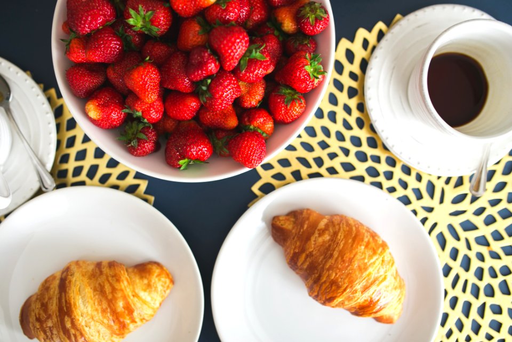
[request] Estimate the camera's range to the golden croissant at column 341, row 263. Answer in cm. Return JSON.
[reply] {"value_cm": 46.2}
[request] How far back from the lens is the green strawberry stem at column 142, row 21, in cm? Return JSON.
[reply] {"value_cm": 38.2}
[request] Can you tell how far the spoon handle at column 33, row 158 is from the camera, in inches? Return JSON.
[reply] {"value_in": 18.5}
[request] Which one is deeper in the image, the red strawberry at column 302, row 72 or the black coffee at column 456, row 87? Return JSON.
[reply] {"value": "black coffee"}
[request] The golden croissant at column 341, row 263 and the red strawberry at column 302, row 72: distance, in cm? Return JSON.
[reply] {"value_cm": 17.3}
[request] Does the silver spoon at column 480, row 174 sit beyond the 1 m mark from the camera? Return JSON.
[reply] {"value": false}
